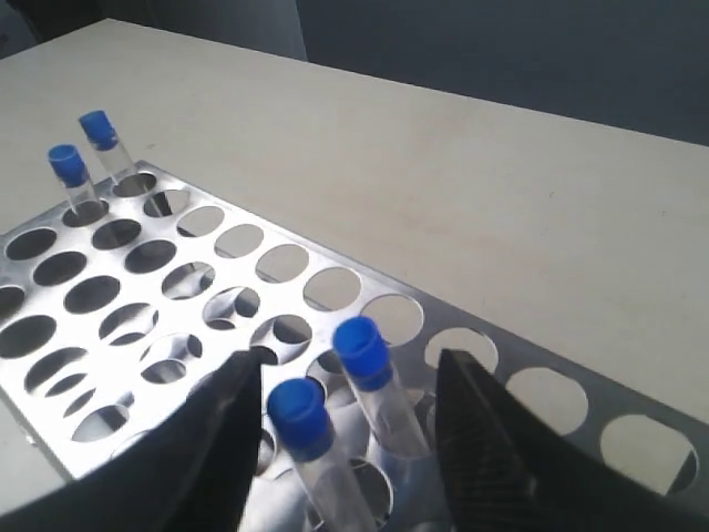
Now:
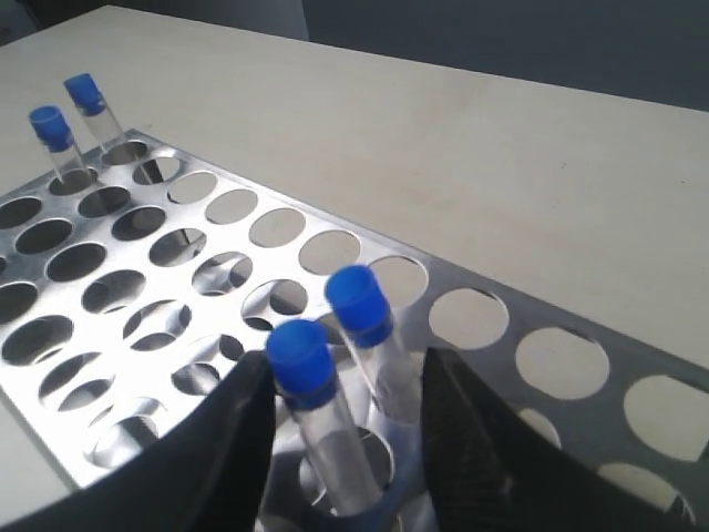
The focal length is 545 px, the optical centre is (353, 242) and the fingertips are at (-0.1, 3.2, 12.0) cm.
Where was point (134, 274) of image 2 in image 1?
[147, 307]
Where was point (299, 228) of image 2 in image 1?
[303, 264]
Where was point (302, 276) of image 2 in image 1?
[307, 312]
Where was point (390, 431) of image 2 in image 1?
[389, 464]
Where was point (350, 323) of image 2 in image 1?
[354, 370]
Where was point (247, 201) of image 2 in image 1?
[253, 235]
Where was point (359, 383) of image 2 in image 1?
[358, 418]
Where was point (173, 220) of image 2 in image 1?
[183, 253]
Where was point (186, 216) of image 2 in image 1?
[195, 250]
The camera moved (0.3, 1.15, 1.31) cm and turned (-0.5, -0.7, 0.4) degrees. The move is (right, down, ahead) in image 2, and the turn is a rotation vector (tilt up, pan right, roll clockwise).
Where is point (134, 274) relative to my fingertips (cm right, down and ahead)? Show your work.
In image 1: (147, 307)
Lens distortion: small
With the camera's turn undone = (147, 307) rotated by (0.5, 0.7, -0.4) degrees = (155, 303)
Parallax in y = 303 − 274 = 29 px
Pixels from centre = 303 − 242 = 61 px
Depth = (focal length × move down − pixels from centre × move ahead) / parallax = (545 × 1.15 − 61 × 1.31) / 29 = (626.75 − 79.91) / 29 = 546.84 / 29 = 18.9 cm
Right of the camera = (x − centre x) × depth / focal length = (134 − 353) × 18.9 / 545 = -7.6 cm
Down from the camera = (y − centre y) × depth / focal length = (274 − 242) × 18.9 / 545 = 1.1 cm
Offset = (right, down, depth) − fingertips = (-7.6, 1.1, 18.9) − (-0.1, 3.2, 12.0) = (-7.5, -2.1, 6.9) cm
Between the fingers? no
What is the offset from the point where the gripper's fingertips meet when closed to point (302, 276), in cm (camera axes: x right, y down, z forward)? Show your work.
In image 1: (307, 312)
Lens distortion: small
With the camera's turn undone = (307, 312) rotated by (0.5, 0.7, -0.4) degrees = (314, 307)
Parallax in y = 307 − 276 = 31 px
Pixels from centre = 307 − 242 = 65 px
Depth = (focal length × move down − pixels from centre × move ahead) / parallax = (545 × 1.15 − 65 × 1.31) / 31 = (626.75 − 85.15) / 31 = 541.6 / 31 = 17.5 cm
Right of the camera = (x − centre x) × depth / focal length = (302 − 353) × 17.5 / 545 = -1.6 cm
Down from the camera = (y − centre y) × depth / focal length = (276 − 242) × 17.5 / 545 = 1.1 cm
Offset = (right, down, depth) − fingertips = (-1.6, 1.1, 17.5) − (-0.1, 3.2, 12.0) = (-1.5, -2.1, 5.5) cm
Between the fingers? no
